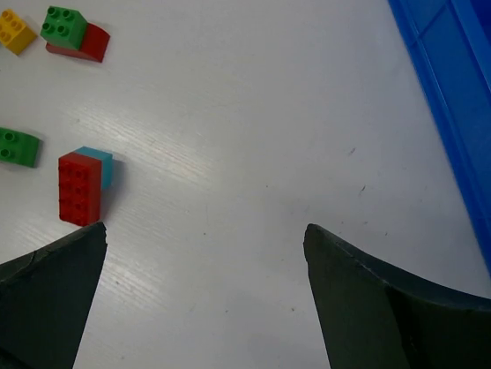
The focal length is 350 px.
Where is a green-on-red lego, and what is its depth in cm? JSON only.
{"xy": [64, 25], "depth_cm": 32.9}
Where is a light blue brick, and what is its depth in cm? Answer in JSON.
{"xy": [106, 159], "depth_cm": 32.0}
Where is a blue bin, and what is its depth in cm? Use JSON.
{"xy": [442, 14], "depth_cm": 26.0}
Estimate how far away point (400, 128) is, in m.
0.313
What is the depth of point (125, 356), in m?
0.317
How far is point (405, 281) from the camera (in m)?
0.086
